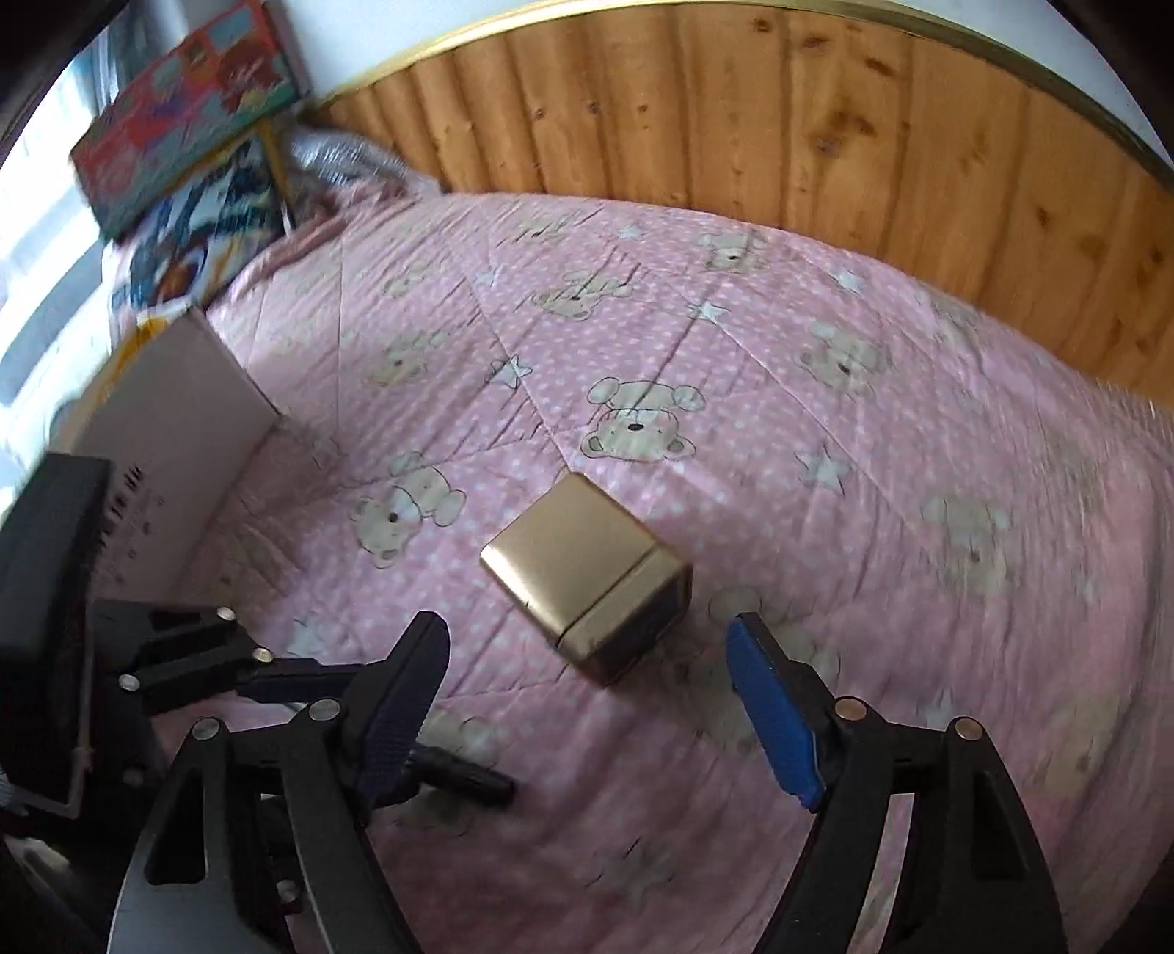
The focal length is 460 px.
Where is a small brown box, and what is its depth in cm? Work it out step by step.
Location: (577, 561)
Edge pixels: (539, 625), (640, 524)
Span in the image = sqrt((640 - 539)**2 + (625 - 524)**2) = 143 px
True span ~ 4.2 cm
Depth = focal length * true span / span in the image = 460 * 4.2 / 143 = 13.5 cm
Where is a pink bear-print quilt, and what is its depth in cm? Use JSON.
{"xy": [939, 514], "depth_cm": 16.0}
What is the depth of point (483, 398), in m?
0.242
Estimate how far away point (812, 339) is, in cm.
22.7
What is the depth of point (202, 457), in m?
0.221
